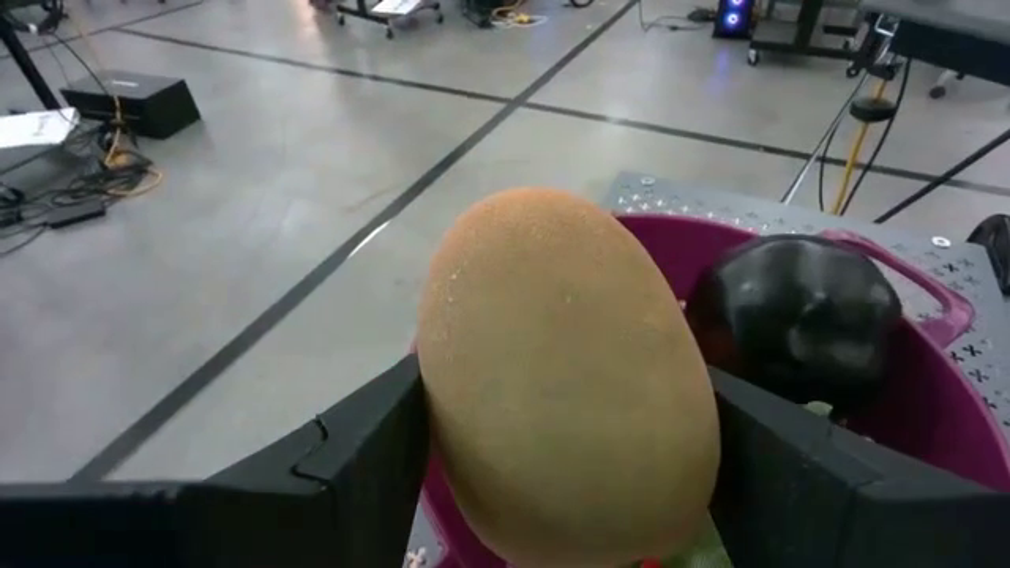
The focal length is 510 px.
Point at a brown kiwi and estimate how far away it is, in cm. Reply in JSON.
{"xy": [570, 387], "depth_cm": 7.3}
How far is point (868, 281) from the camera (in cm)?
13.8
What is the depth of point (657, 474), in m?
0.071
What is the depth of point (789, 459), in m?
0.069
